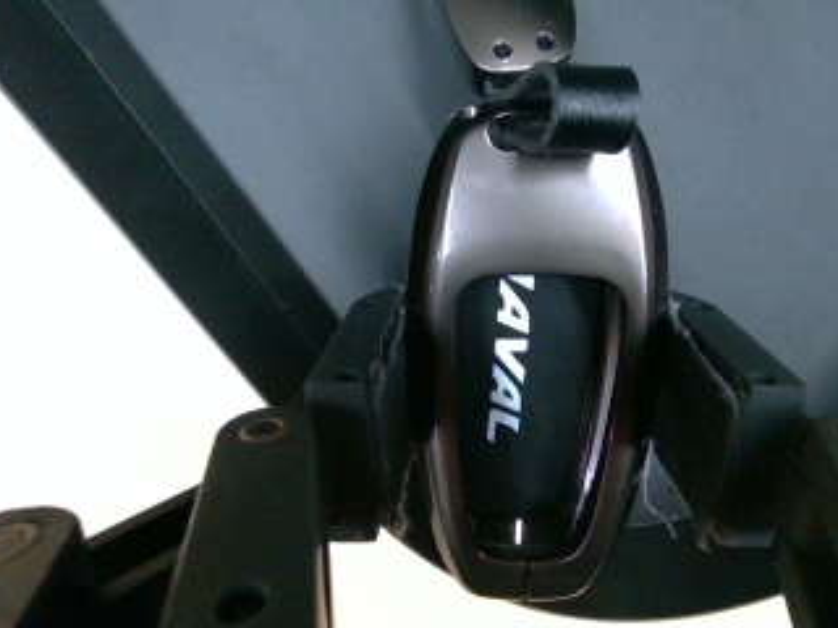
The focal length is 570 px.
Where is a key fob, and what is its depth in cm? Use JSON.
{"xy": [538, 265], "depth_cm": 8.0}
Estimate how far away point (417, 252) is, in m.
0.085
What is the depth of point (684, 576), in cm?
12.9
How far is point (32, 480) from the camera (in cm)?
12.8
